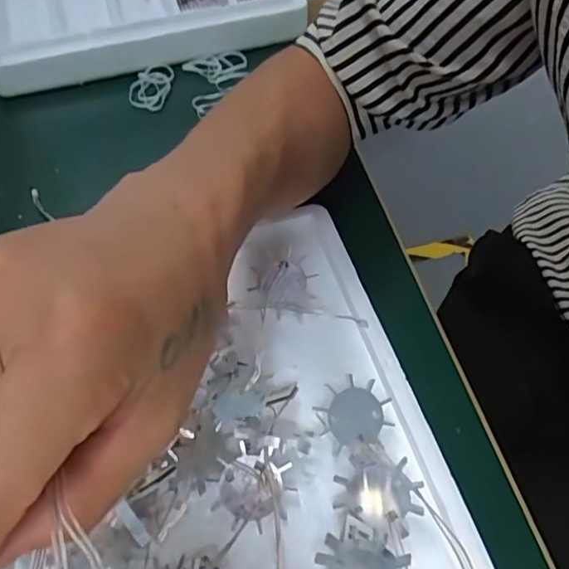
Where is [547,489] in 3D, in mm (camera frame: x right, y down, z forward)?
(205, 160, 450)

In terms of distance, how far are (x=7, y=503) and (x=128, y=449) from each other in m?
0.040

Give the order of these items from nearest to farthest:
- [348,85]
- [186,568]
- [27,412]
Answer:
[27,412], [186,568], [348,85]

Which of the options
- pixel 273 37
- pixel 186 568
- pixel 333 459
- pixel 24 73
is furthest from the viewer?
pixel 273 37

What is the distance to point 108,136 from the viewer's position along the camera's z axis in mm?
457

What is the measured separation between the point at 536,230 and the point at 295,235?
261 mm

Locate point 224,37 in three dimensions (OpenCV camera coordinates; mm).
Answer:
(-51, -211, 492)

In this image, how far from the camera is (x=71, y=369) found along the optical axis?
0.132 metres

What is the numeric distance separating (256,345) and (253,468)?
78 millimetres

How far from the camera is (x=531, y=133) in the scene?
74.2 centimetres

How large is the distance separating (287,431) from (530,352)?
0.886 ft

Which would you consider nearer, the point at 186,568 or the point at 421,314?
the point at 186,568

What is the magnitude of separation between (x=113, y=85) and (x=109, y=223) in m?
0.365

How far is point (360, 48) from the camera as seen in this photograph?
0.335 m

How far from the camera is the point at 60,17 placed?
2.115 ft

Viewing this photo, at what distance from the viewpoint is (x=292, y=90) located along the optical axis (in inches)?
12.61

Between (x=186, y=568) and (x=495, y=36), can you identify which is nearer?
(x=186, y=568)

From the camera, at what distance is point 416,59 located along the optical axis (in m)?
0.318

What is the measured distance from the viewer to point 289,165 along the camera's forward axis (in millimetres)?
294

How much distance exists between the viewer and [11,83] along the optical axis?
1.514ft

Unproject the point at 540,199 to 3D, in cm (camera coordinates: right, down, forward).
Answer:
(23.6, -7.8, 53.1)

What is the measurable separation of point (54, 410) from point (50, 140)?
1.217 feet

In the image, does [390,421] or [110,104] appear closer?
[390,421]
